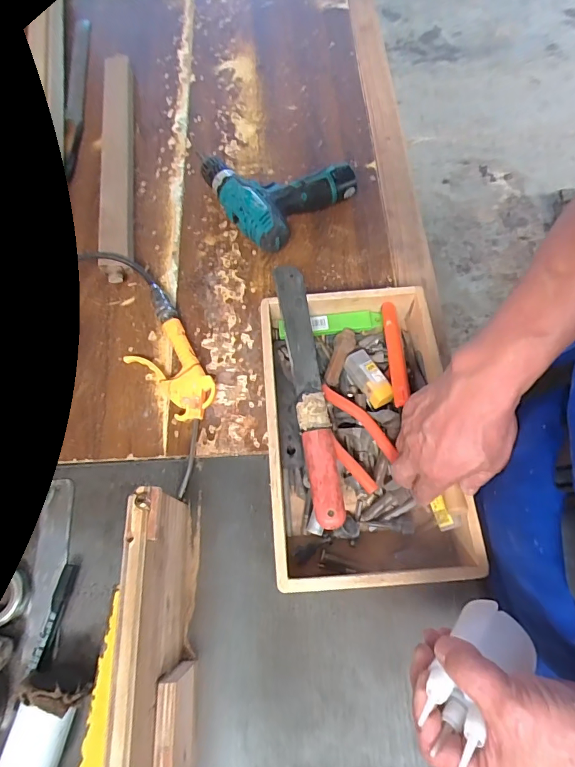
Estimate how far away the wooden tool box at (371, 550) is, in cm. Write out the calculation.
Edges: (373, 288), (373, 587)
Real span ≈ 33.6 cm
Apparent span = 587 − 288 = 299 px
Focal length ≈ 430 px
Depth = focal length × real span / apparent span = 430 × 33.6 / 299 = 48.3 cm
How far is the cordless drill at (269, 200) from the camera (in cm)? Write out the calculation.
Edges: (200, 174), (357, 183)
Real span ≈ 23.9 cm
Apparent span = √((357 − 200)² + (183 − 174)²) = 157 px
Depth = focal length × real span / apparent span = 430 × 23.9 / 157 = 65.5 cm
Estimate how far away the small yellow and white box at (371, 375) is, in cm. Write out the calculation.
Edges: (349, 354), (388, 404)
Real span ≈ 7.4 cm
Apparent span = √((388 − 349)² + (404 − 354)²) = 63 px
Depth = focal length × real span / apparent span = 430 × 7.4 / 63 = 50.5 cm
